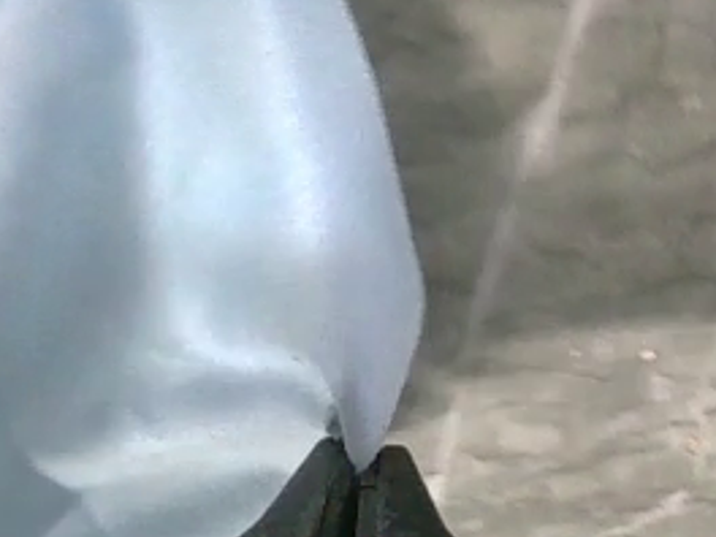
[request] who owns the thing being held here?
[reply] can't tell from the photo
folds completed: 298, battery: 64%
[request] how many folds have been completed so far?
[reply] 298 folds have been completed.
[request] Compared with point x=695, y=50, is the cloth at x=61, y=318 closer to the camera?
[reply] No
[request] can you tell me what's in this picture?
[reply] a dark gripper is pinching the edge of a shiny, pale blue piece of fabric above a brownish-grey surface with a light streak across it.
